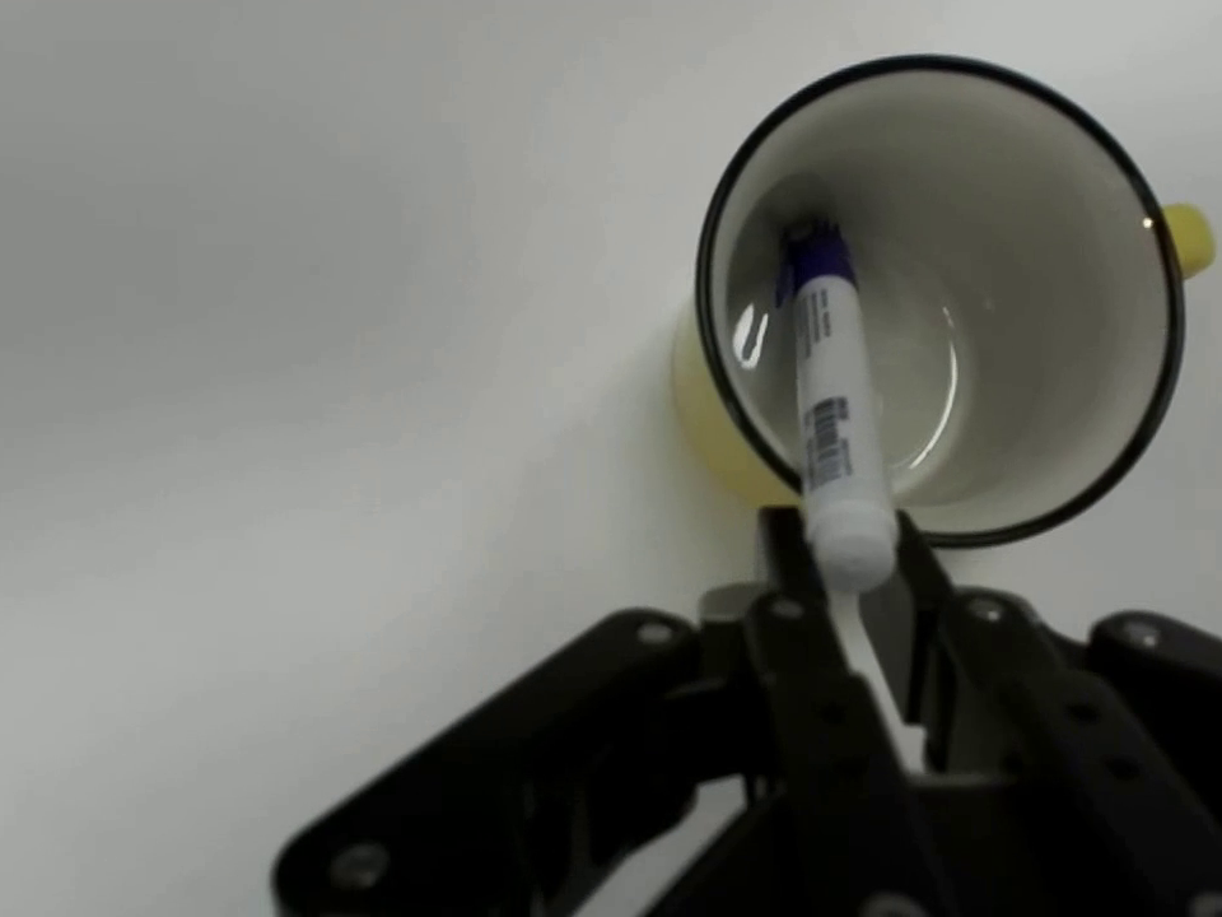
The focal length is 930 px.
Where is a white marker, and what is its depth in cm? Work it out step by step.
Location: (844, 469)
Edge pixels: (799, 413), (874, 401)
Apparent size = √((874 − 799)² + (413 − 401)²) = 76 px
True size ≈ 1.4 cm
Distance from the camera = focal length × true size ÷ apparent size = 930 × 1.4 ÷ 76 = 17.1 cm
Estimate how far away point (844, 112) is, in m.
0.19
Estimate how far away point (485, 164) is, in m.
0.26
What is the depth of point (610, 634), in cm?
12.1
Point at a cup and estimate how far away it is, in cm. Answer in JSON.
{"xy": [1025, 256], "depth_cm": 21.8}
